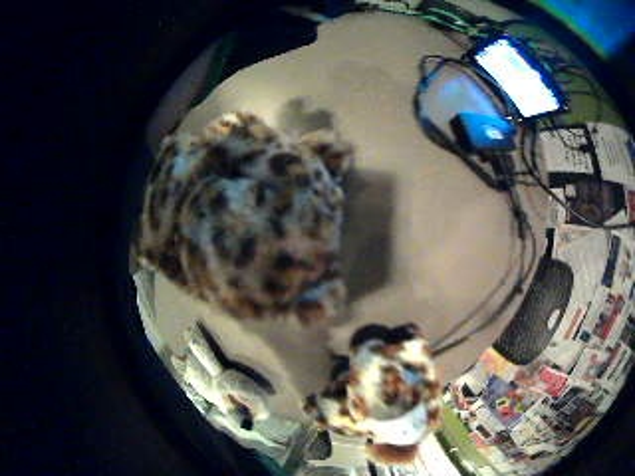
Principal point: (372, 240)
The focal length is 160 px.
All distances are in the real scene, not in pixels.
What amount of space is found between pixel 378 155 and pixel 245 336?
0.193 meters

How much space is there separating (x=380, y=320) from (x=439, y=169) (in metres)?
0.139

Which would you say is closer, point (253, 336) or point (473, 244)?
point (253, 336)

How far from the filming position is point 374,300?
0.412 ft

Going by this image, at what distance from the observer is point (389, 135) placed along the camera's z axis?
4.29 inches

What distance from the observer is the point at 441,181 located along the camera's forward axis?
0.123 m

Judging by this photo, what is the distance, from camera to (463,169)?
0.126m

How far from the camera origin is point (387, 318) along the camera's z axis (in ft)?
0.431

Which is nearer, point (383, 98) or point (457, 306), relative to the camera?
point (383, 98)

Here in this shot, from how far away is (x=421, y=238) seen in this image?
12.7 cm

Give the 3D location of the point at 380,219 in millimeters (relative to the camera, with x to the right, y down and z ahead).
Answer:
(6, -15, 118)

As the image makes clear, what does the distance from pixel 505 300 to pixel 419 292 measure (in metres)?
0.163

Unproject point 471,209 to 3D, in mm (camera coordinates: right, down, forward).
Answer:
(94, -29, 134)

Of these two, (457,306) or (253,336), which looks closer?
(253,336)

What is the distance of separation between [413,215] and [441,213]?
0.027 m

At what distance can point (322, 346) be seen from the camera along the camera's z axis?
0.389 ft

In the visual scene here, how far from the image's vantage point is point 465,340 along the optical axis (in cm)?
16.6

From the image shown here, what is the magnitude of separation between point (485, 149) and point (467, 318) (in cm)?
18.5

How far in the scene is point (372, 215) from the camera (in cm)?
11.6

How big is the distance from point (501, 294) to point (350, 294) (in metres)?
0.201

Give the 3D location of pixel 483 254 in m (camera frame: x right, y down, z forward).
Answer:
(0.118, 0.016, 0.146)
